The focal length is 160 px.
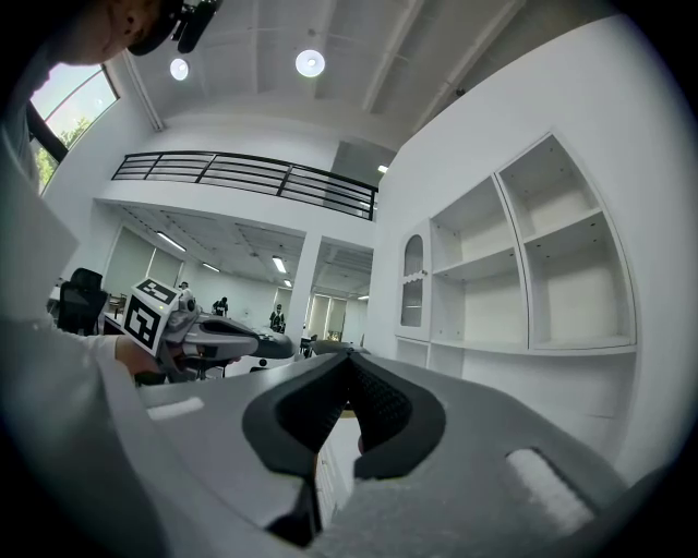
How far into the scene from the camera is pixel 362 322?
649.3cm

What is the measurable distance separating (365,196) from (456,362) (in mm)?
2760

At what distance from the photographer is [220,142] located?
243.6 centimetres

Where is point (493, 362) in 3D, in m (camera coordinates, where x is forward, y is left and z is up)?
(0.532, -0.628, -0.383)

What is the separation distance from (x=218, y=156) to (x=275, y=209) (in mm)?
1852

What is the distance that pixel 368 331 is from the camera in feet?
6.156

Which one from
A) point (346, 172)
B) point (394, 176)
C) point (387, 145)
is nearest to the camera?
point (394, 176)

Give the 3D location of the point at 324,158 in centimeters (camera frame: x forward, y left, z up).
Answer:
(302.1, 53.0, 244.9)

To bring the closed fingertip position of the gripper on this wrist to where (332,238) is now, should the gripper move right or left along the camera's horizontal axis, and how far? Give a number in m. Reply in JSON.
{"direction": "left", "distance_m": 0.230}

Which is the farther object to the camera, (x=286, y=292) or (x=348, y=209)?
(x=286, y=292)

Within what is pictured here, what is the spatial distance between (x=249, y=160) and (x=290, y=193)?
1084 mm

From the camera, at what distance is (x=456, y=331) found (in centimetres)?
70.8

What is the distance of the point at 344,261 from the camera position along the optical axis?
10.551 feet

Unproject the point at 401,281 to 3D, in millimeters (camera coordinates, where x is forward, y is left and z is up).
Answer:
(973, -317, -42)

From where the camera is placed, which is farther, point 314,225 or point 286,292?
point 286,292

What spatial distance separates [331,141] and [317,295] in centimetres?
528.5

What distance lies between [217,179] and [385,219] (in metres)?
2.815

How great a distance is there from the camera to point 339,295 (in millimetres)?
6495

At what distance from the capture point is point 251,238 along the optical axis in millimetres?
2927

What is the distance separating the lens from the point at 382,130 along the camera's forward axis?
115.69 inches

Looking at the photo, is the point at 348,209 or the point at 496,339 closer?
the point at 496,339

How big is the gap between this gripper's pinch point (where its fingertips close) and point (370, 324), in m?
1.856

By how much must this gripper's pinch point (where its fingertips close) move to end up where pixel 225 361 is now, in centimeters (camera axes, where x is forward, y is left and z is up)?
(9.6, 18.7, -8.2)

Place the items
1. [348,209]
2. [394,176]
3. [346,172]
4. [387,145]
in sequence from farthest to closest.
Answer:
1. [346,172]
2. [387,145]
3. [348,209]
4. [394,176]

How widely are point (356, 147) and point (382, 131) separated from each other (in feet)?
2.323

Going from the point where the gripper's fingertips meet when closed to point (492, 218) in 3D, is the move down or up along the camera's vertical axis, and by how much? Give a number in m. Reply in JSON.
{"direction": "up", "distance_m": 0.339}

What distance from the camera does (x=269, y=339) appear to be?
1091 mm
